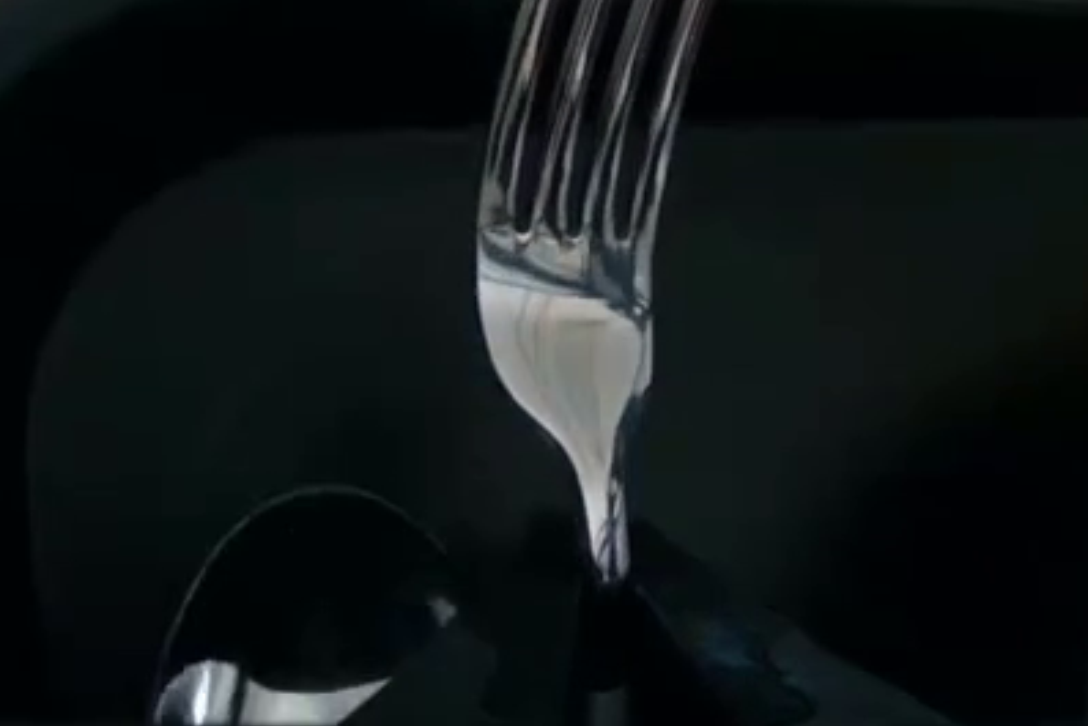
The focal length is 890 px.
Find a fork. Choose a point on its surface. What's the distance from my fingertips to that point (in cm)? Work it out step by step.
Where the fingertips would meet: pixel (600, 560), depth: about 11.0 cm
Fork: pixel (563, 217), depth: about 10.6 cm
Forward = object depth - fingertip depth = 10.6 - 11.0 = -0.4 cm
Right of the fingertips: about -0.5 cm
Down from the fingertips: about -4.1 cm
Distance = sqrt(forward^2 + right^2 + down^2) = sqrt((-0.4)^2 + (-0.5)^2 + (-4.1)^2) = 4.1 cm
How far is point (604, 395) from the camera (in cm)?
10.2
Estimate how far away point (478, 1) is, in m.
0.120
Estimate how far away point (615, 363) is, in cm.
10.3
